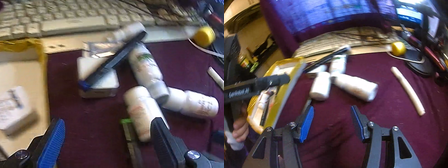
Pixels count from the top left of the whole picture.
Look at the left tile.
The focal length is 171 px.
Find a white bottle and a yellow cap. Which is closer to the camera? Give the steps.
White bottle: at (141, 112), depth ≈ 18.3 cm
Yellow cap: at (205, 35), depth ≈ 30.3 cm
Compare the depths: 18.3 < 30.3
Closer: white bottle
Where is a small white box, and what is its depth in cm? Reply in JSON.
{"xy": [14, 109], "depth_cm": 16.4}
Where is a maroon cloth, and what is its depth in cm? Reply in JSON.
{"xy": [94, 167], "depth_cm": 16.8}
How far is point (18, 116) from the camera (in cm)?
16.0
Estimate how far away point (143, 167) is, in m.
0.174
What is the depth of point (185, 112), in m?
0.206
